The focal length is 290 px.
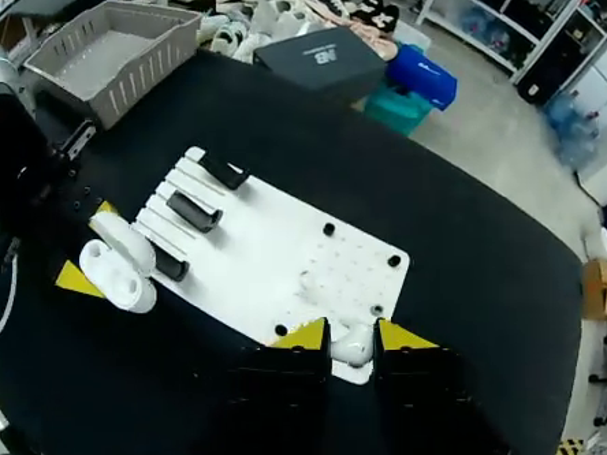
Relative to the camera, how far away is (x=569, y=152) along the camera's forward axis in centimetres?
159.8

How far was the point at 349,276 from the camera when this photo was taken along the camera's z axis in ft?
0.987

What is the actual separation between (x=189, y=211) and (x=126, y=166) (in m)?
0.142

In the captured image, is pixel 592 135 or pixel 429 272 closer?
pixel 429 272

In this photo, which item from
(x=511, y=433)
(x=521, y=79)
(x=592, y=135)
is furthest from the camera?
(x=521, y=79)

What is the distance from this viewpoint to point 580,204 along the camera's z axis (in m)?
1.547

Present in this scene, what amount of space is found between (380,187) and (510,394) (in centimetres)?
34.1

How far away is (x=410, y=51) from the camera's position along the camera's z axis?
1.091m

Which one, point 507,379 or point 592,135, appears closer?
point 507,379

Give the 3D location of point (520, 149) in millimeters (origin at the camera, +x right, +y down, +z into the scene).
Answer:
(1600, -580, 1652)

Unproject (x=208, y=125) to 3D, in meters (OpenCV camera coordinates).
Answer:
(-0.135, -0.137, 0.366)

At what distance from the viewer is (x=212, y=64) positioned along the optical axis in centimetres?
42.1

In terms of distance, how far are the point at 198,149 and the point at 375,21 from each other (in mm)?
1037

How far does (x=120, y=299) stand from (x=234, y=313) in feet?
0.497

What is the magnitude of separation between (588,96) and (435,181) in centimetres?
294.6

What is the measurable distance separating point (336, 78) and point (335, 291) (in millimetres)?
555

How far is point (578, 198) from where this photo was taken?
1567mm

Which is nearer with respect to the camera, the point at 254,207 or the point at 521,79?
the point at 254,207

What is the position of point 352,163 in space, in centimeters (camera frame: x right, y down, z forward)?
(6.3, -8.5, 37.1)

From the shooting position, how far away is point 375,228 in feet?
1.104

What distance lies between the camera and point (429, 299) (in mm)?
308

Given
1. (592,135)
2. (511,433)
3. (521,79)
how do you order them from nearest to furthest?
(511,433) → (592,135) → (521,79)

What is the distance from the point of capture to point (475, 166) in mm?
1489
